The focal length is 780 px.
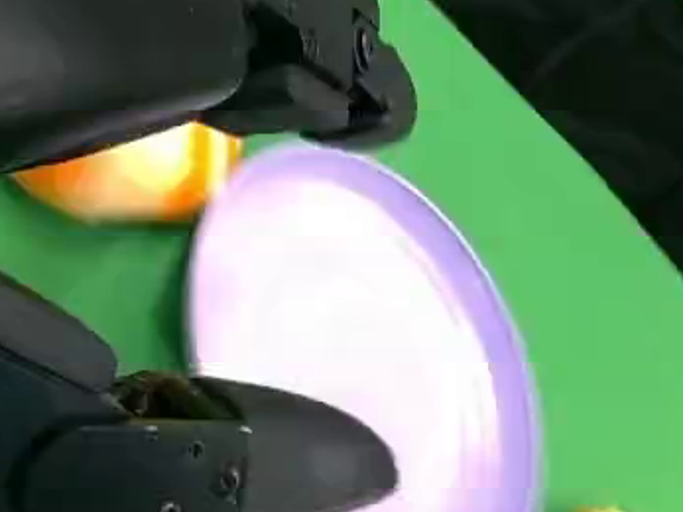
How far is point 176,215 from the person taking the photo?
0.284 m

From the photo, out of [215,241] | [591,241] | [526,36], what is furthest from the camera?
[526,36]

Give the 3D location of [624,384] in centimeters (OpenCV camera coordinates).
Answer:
(17.7, 8.2, 50.4)

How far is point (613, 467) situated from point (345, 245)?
0.220m

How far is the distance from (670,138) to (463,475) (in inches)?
27.05

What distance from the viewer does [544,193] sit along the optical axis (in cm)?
54.0

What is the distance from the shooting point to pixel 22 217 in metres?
0.252

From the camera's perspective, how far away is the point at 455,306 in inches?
15.16

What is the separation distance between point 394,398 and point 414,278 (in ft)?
0.213

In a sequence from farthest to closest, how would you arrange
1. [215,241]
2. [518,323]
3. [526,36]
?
[526,36] → [518,323] → [215,241]

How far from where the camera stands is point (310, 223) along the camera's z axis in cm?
34.0

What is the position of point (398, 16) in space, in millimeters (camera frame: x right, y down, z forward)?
(35, -151, 505)

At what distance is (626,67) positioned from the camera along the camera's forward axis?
2.886 ft

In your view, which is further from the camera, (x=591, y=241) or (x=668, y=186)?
(x=668, y=186)

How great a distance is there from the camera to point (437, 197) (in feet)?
1.452

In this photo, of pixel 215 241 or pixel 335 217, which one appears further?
pixel 335 217

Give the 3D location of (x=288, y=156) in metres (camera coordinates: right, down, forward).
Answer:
(-0.023, -0.041, 0.325)

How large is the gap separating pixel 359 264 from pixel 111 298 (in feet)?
0.421

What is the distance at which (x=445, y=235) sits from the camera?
38.2cm

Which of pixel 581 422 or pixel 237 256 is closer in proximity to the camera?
pixel 237 256

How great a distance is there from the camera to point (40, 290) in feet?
0.802

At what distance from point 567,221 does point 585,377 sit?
12.3 centimetres

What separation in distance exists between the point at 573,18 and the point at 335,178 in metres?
0.609
